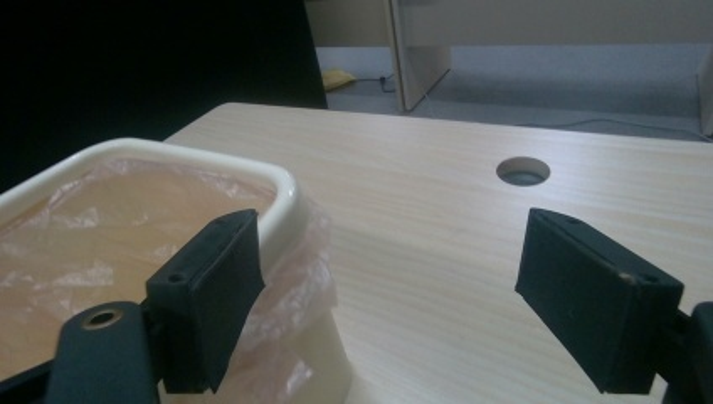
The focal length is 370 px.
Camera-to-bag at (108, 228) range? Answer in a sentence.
That's 0.21 metres.
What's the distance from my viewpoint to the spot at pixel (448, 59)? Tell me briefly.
2.12 metres from the camera.
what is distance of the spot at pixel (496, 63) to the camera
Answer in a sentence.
It's roughly 2.13 metres from the lens.
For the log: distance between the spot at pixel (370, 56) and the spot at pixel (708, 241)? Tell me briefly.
Roughly 2.30 metres in a straight line.
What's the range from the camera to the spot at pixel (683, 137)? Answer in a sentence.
The camera is 1.35 metres from the spot at pixel (683, 137).
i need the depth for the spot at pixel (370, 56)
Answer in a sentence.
The camera is 2.35 metres from the spot at pixel (370, 56).
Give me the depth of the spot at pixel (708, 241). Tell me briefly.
Roughly 0.27 metres from the viewpoint.
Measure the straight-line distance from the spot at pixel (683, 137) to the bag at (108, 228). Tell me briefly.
About 1.79 metres, straight-line.
